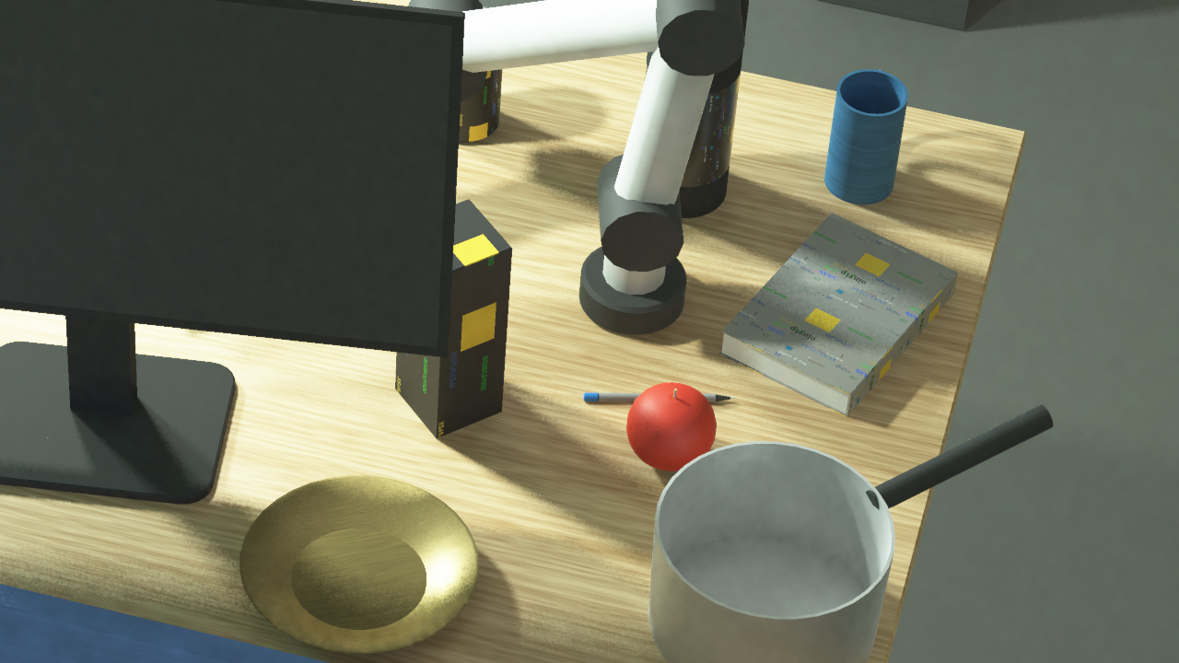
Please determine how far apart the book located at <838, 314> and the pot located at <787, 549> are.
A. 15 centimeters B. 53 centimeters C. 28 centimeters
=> C
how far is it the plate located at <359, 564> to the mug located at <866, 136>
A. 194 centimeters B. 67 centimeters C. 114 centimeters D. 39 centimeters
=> B
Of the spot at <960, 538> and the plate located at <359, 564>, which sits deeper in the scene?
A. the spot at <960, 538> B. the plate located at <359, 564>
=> A
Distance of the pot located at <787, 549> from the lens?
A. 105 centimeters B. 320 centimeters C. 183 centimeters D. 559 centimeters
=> B
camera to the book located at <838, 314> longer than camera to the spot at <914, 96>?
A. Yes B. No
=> B
